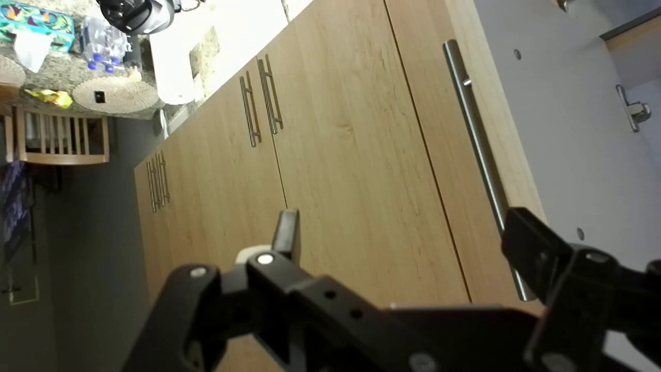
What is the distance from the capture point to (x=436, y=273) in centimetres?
64.6

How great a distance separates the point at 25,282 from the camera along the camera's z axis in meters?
3.39

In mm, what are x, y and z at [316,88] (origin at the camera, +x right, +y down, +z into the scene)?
(-36, -221, 851)

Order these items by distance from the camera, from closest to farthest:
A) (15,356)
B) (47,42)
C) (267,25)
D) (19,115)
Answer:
(267,25), (47,42), (19,115), (15,356)

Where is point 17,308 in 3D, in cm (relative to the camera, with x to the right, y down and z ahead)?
(-273.5, 105.4, 328.5)

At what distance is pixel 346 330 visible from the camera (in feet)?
0.26

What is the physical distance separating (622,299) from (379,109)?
65.0cm

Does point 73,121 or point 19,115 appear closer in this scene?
point 19,115

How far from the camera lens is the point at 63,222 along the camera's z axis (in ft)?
10.73

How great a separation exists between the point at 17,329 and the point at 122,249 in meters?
1.83

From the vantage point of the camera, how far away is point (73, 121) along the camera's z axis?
2.43m

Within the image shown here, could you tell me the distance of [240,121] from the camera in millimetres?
1057

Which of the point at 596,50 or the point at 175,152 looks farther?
the point at 175,152

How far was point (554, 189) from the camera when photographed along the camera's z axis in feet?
0.76

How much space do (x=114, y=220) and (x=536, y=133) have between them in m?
2.71

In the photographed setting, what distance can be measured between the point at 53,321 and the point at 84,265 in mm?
1045

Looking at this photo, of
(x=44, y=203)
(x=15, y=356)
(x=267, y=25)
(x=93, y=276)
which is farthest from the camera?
(x=44, y=203)

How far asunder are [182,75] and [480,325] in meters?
1.82

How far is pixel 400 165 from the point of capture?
2.287 feet

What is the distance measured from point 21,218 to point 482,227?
3664 mm

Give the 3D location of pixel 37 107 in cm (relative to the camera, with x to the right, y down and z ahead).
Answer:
(-159.6, -42.7, 205.1)

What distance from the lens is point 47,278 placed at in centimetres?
349.4

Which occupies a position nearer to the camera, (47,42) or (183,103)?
(47,42)
